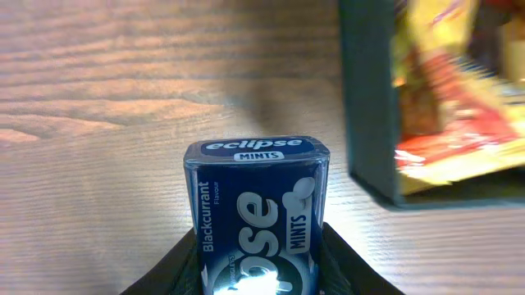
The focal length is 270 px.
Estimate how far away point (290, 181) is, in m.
0.068
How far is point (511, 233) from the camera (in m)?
0.189
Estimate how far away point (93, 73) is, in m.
0.208
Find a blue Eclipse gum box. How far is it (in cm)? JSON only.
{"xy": [256, 177], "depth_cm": 6.8}
